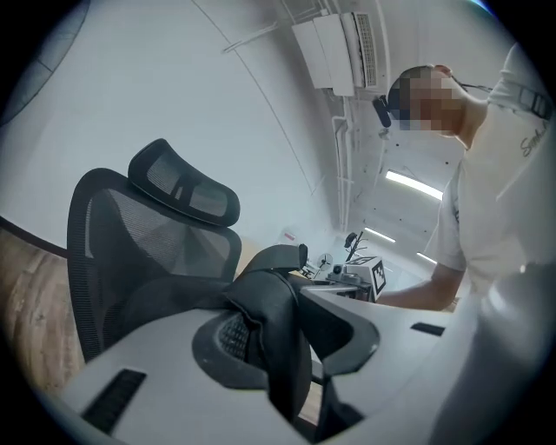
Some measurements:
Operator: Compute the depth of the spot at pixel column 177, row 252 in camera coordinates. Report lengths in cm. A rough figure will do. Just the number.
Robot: 31
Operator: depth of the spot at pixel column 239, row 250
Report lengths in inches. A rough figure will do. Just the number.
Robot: 21
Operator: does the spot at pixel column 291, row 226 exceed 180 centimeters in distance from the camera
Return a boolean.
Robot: True
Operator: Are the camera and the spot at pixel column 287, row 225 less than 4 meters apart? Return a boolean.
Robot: True
